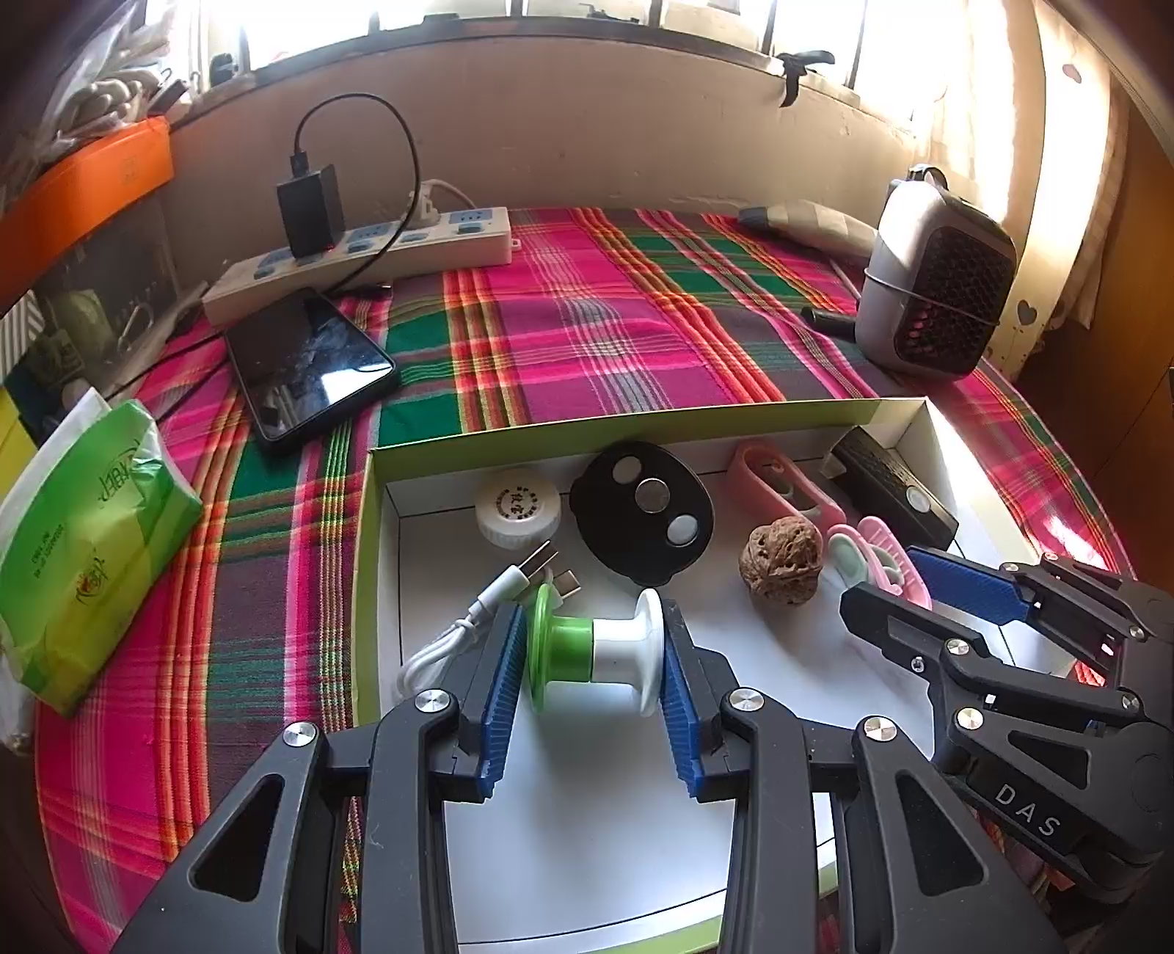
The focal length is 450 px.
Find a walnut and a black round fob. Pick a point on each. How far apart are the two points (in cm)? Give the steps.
Walnut: at (780, 564), depth ≈ 12.4 cm
Black round fob: at (642, 511), depth ≈ 14.0 cm
Offset across the image ≈ 4.3 cm
Depth offset = 14.0 - 12.4 = 1.6 cm
Distance = √(offset across the image² + depth offset²) = √(4.3² + 1.6²) = 4.6 cm
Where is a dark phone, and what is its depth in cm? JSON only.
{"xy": [307, 369], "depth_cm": 19.4}
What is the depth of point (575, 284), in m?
0.276
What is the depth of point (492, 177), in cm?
36.8
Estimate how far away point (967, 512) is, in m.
0.154
